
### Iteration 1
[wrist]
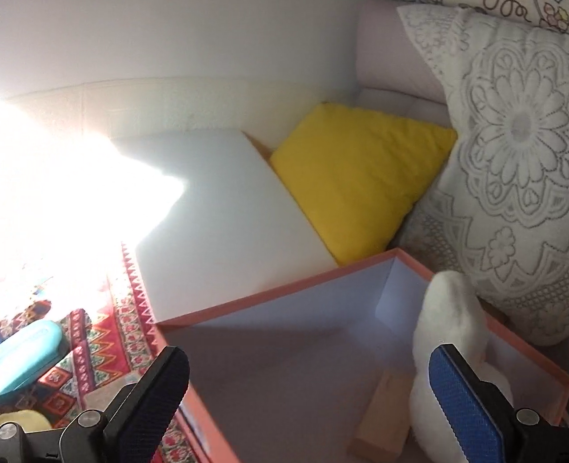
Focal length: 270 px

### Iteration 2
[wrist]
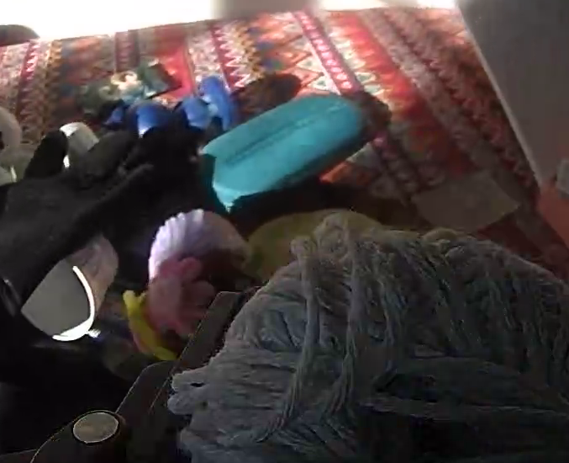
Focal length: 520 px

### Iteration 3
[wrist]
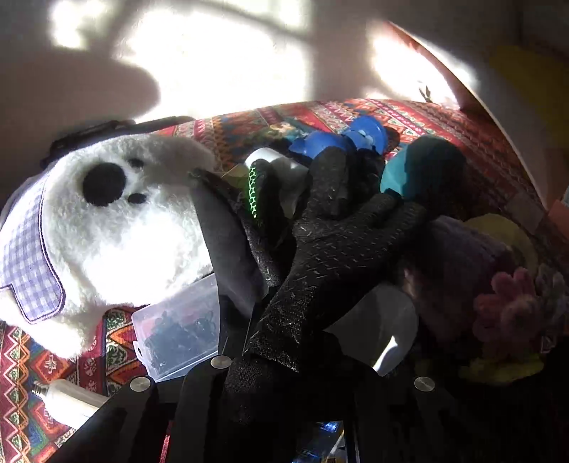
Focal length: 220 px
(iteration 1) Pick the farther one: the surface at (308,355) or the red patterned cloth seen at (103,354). The surface at (308,355)
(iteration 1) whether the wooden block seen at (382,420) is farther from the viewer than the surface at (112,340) No
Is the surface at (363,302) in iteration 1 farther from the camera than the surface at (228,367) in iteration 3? Yes
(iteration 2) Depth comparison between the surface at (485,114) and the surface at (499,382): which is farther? The surface at (485,114)
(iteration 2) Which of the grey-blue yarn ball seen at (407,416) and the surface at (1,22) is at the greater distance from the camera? The surface at (1,22)
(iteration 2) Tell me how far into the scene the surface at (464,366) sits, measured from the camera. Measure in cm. 7.4 centimetres
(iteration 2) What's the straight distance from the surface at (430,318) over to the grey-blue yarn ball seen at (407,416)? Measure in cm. 1.7 centimetres
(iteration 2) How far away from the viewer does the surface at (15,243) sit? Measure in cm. 35.0 centimetres
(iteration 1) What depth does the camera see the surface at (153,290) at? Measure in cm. 29.1 centimetres
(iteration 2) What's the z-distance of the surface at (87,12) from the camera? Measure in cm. 55.5 centimetres
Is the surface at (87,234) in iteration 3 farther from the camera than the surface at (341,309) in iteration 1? No
